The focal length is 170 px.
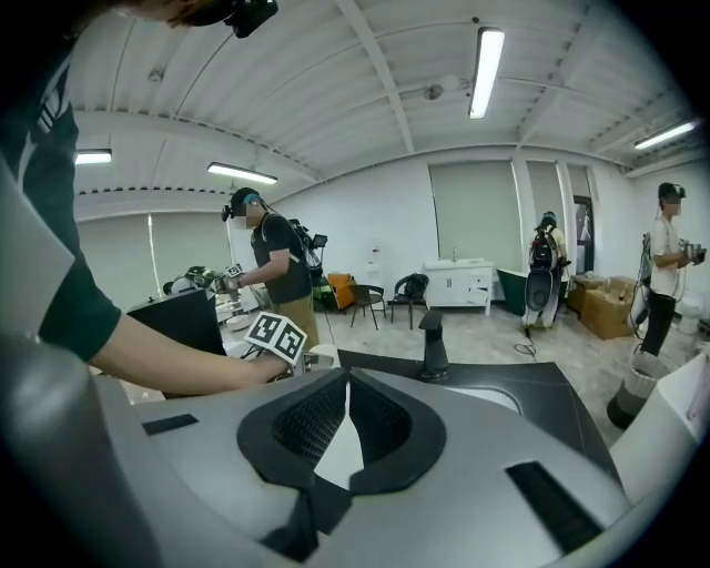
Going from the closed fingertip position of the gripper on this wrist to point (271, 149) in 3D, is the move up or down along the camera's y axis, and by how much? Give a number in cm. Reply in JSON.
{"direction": "up", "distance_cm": 204.7}

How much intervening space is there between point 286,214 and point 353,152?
2060mm

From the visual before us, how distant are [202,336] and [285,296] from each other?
0.558 m

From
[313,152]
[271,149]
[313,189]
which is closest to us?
[271,149]

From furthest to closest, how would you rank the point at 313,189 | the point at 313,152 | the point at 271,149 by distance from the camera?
the point at 313,189 → the point at 313,152 → the point at 271,149

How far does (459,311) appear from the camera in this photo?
2.404 metres

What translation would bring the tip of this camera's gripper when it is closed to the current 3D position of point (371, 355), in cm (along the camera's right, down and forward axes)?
(6.8, 19.3, 45.3)

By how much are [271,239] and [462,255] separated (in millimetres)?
2893

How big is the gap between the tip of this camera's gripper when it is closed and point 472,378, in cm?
46.0

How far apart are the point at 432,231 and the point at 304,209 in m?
2.645

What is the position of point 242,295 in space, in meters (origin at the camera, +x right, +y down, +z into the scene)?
(-2.576, 0.235, 3.461)

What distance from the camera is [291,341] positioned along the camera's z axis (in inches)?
11.45

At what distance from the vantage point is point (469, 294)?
2158mm

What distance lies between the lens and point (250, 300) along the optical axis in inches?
142.00

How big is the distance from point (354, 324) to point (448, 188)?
2.777 metres

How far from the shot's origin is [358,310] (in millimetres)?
3144

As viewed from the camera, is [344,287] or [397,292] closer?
[397,292]

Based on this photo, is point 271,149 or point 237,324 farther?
point 237,324

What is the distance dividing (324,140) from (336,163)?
775mm

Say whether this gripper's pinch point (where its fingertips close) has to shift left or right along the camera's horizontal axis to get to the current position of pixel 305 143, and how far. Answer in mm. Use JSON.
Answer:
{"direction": "left", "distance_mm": 703}

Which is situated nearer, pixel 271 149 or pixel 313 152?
pixel 271 149

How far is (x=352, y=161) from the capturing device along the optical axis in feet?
8.687

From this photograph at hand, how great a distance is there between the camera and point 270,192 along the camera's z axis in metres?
3.460

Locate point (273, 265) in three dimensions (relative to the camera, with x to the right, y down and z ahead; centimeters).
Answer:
(-45.2, -11.2, 88.7)

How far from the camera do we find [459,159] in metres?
2.136

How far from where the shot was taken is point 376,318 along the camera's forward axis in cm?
265.7

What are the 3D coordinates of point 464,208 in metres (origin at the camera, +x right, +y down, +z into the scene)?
(1.861, -1.307, 2.377)
